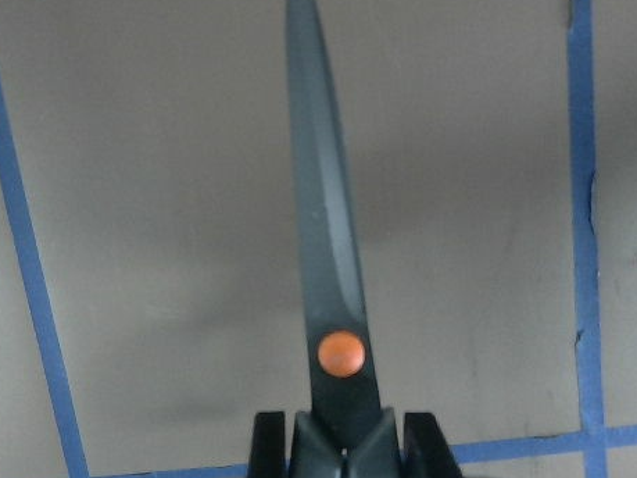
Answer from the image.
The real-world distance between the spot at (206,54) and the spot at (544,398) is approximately 21.1cm.
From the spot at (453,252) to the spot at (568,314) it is 5.8cm.
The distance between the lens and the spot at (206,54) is 26.8cm.
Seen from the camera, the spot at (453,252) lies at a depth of 28.1cm.
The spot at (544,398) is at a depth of 29.1cm.
